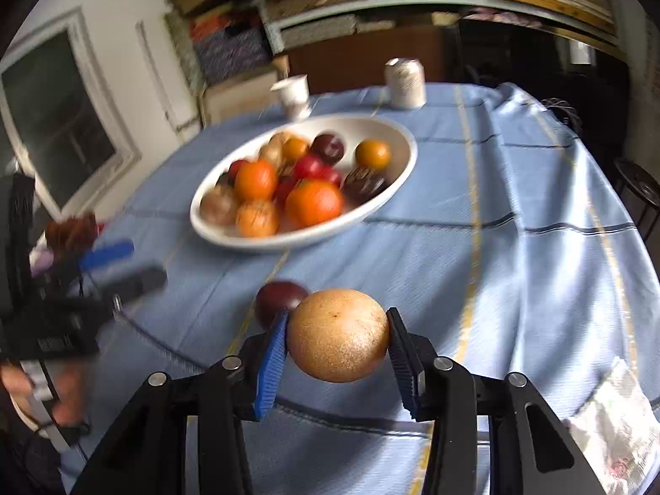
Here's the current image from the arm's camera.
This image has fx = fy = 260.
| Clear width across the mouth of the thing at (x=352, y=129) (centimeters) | 25 |
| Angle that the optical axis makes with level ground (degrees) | 45 |
